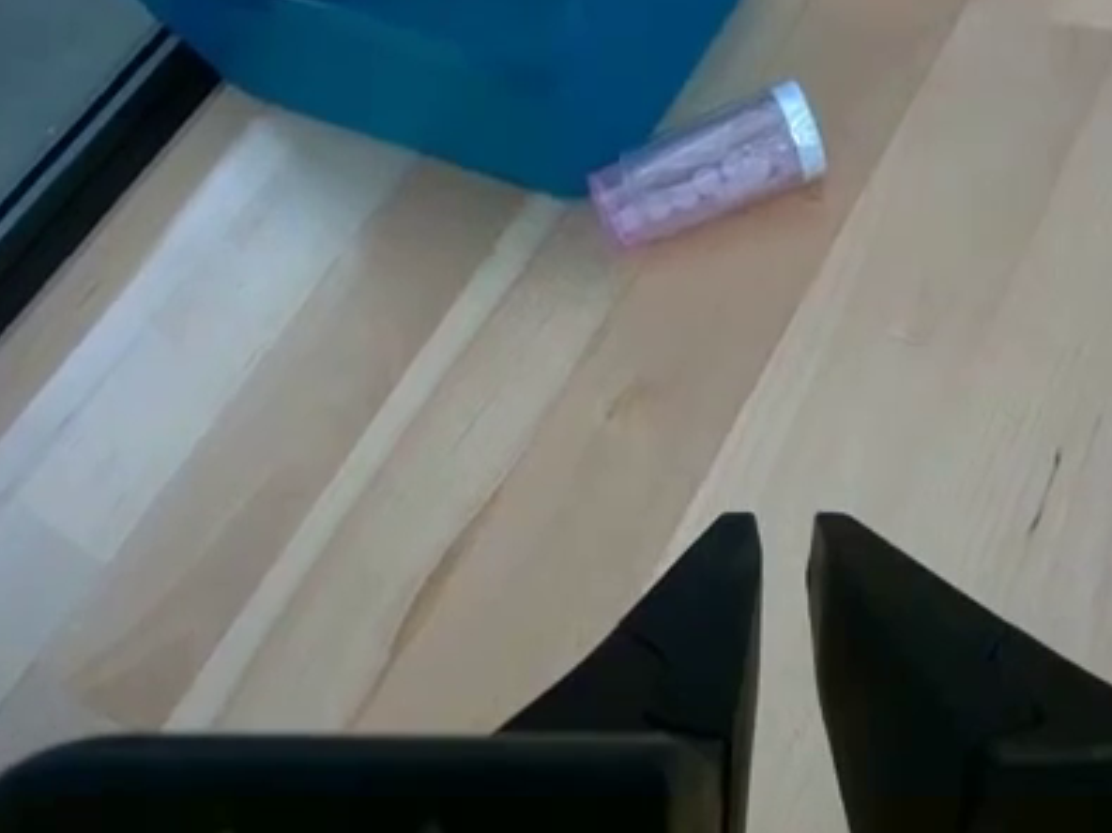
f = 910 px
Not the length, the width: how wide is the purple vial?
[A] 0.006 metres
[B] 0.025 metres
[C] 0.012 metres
B
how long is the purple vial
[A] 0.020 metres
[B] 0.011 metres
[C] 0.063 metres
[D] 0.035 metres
C
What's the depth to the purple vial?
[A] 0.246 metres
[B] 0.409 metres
A
